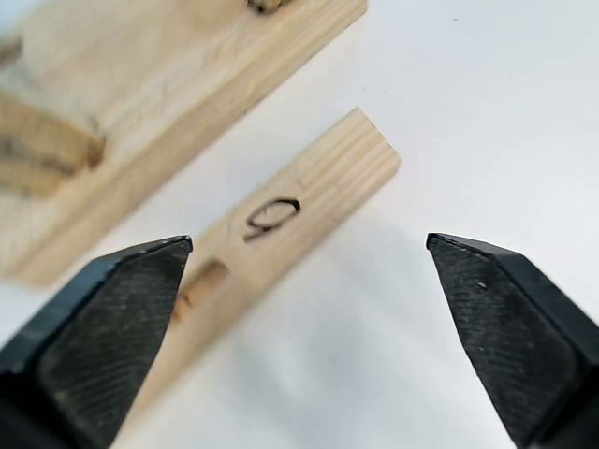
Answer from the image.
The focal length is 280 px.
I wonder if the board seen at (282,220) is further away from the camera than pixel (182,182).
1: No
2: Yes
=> 1
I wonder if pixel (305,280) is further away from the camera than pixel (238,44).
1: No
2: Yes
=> 1
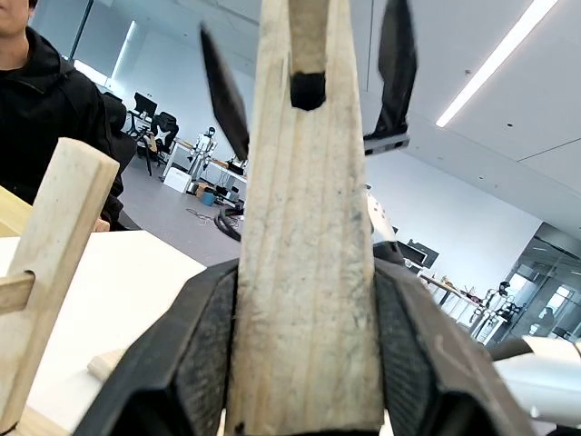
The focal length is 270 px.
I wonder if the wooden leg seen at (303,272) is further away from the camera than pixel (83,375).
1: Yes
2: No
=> 2
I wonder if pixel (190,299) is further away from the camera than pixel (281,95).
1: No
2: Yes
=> 1
